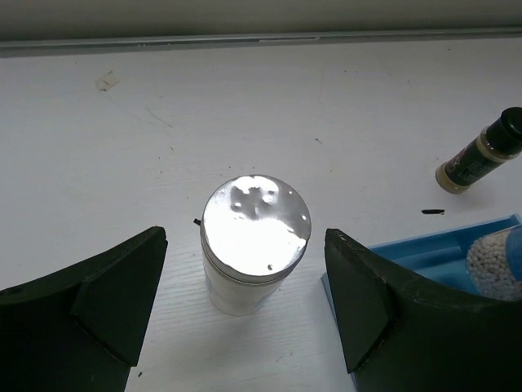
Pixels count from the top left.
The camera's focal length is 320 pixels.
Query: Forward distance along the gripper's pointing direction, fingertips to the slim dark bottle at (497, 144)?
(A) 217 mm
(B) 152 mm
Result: (B) 152 mm
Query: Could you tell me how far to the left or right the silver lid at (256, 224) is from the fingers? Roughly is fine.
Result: 6 mm to the right
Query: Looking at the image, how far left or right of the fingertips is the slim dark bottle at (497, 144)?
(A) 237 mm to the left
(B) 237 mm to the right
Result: (B) 237 mm to the right
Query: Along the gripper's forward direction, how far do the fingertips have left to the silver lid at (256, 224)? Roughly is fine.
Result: 12 mm
